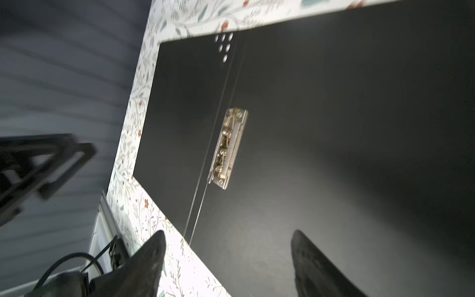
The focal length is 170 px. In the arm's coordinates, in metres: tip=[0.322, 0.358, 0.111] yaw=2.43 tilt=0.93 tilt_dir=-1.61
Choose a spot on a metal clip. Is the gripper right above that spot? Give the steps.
Metal clip: pixel (236, 114)
Where the gripper would land: (288, 214)
Error right in the picture ≈ -0.058 m
Error up in the picture ≈ 0.112 m
Picture right, in the arm's axes = (cos(yaw), sin(yaw)) = (cos(2.43), sin(2.43)) = (-0.757, 0.653)
Picture up, in the arm's axes = (-sin(yaw), cos(yaw)) = (-0.653, -0.757)
Move = error right * picture right + error up * picture up = -0.058 * (-0.757, 0.653) + 0.112 * (-0.653, -0.757) = (-0.029, -0.123) m
Target = tip + move = (0.322, 0.358) + (-0.029, -0.123) = (0.293, 0.235) m
Distance to move = sqrt((-0.029)^2 + (-0.123)^2) = 0.126 m
Lined up (within 0.02 m)? 0.126 >= 0.02, so no
